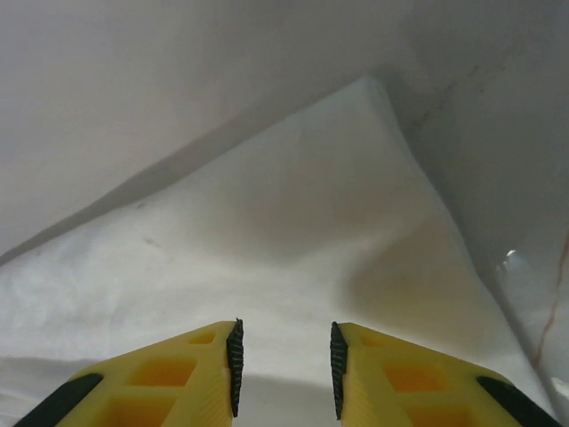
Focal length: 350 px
Find the distance between the spot at (324, 189) and the camera. Report lengths in cm. Round it.
=> 9 cm
How far from the camera would you say the spot at (321, 400) is? Report lengths in cm. Round it.
=> 13 cm
Let me know the depth of the spot at (104, 258). Report lengths in cm. Round it.
=> 15 cm
Which of the spot at (124, 25) and the spot at (225, 283) is the camera farther from?
=> the spot at (225, 283)
What's the spatial distance between the spot at (433, 255) and the spot at (104, 258)? Report lengths in cm. Round it.
=> 13 cm
Kindly provide the distance between the spot at (225, 283) and the spot at (324, 189). Report lengths in cm. Round it.
=> 6 cm
30 cm: is the spot at (322, 331) farther than that from the camera? (Y/N)
=> N
